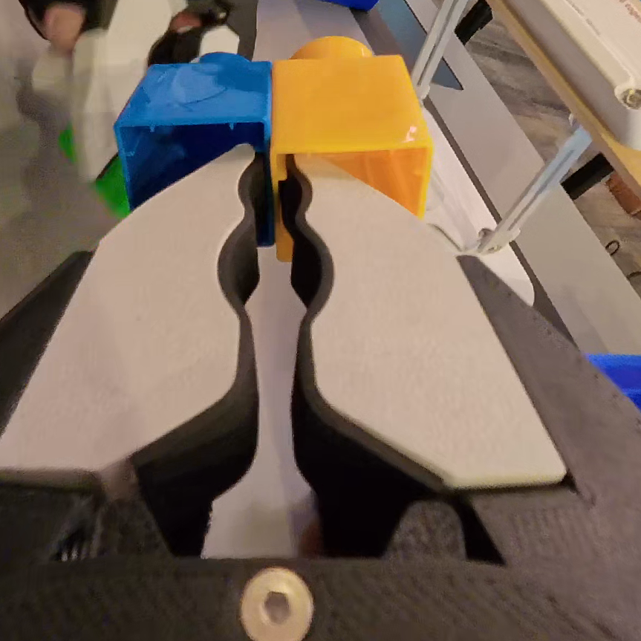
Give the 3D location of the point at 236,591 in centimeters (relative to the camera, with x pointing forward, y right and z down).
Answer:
(5.8, -0.8, 2.2)

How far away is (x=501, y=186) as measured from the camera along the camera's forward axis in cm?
54.7

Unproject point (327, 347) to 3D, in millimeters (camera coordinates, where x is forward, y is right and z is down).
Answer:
(82, 0, 2)

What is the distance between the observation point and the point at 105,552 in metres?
0.06

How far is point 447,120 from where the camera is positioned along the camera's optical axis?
559 mm

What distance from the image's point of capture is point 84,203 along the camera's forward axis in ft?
0.96

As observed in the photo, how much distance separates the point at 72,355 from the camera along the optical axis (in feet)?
0.26

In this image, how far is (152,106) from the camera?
113mm

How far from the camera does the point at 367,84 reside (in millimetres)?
123

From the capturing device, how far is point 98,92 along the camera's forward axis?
0.20 metres

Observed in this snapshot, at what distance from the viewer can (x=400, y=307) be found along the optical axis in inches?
3.48
